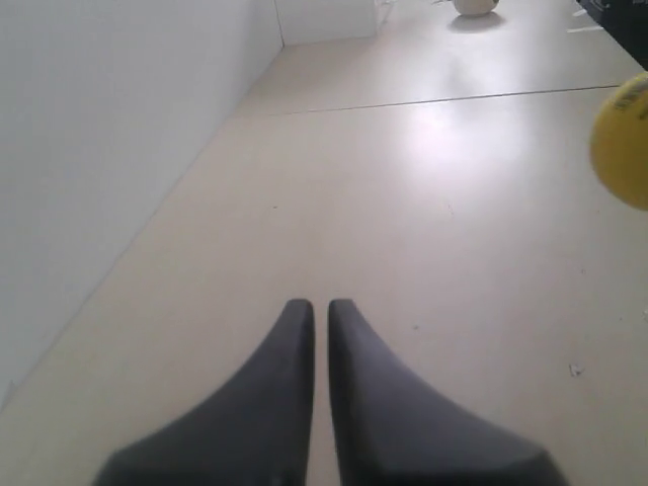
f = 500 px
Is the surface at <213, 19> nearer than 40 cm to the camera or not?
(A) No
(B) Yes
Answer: (A)
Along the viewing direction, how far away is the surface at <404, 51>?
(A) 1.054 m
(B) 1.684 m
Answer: (A)
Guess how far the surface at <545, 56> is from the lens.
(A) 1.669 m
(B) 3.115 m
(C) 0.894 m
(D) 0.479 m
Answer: (C)
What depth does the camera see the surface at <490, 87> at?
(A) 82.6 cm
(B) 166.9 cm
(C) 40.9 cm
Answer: (A)
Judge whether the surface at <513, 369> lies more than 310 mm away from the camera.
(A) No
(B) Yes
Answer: (B)
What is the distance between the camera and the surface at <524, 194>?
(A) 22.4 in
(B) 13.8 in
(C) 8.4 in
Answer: (A)
